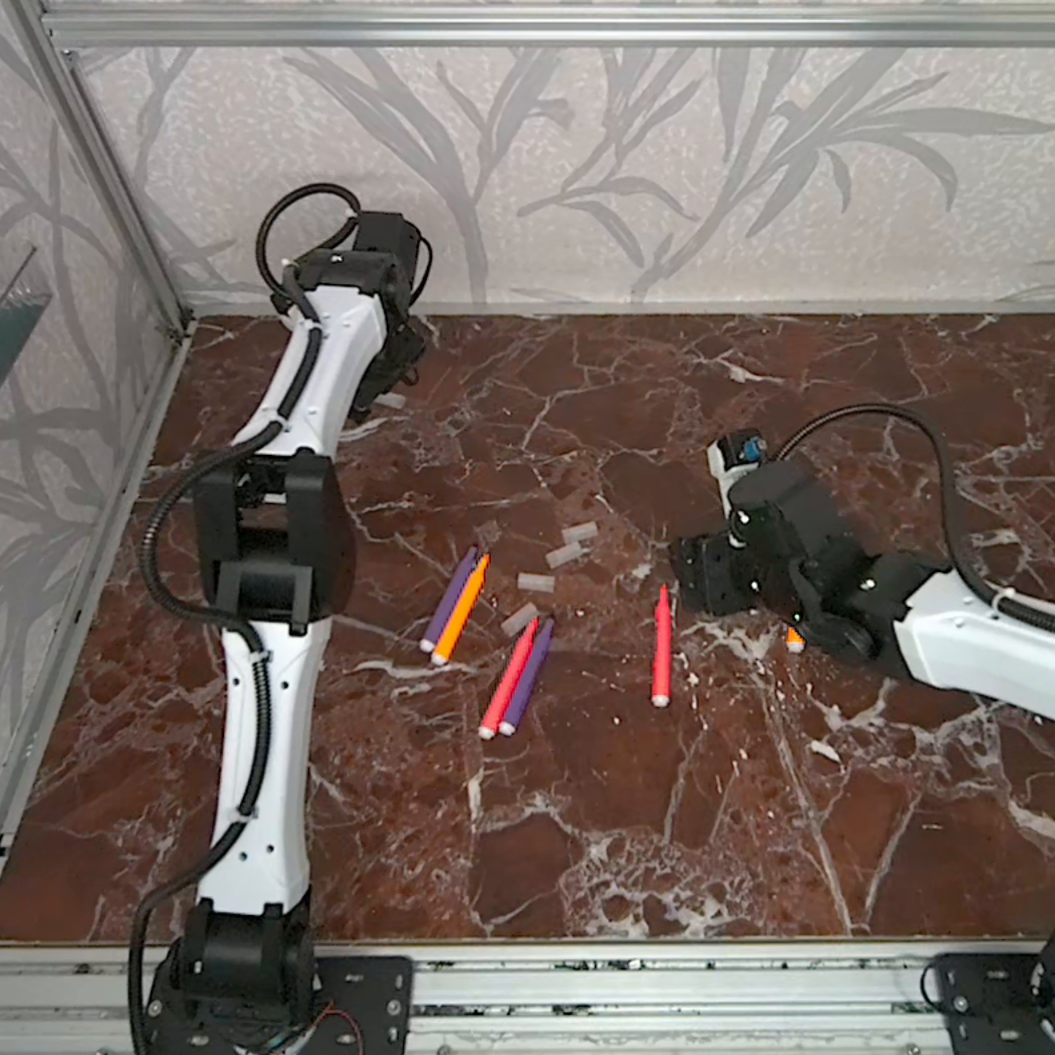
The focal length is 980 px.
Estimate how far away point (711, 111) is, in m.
1.072
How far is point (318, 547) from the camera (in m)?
0.667
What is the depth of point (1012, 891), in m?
0.813
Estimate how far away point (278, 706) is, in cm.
67.0
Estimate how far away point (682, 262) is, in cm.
122.9
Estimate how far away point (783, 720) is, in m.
0.905
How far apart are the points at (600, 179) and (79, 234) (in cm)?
57.8
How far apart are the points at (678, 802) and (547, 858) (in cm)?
12.2
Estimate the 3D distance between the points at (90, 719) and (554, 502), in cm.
48.5
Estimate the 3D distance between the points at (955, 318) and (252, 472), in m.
0.901
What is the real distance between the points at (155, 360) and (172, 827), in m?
0.613
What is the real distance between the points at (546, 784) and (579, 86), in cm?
69.5
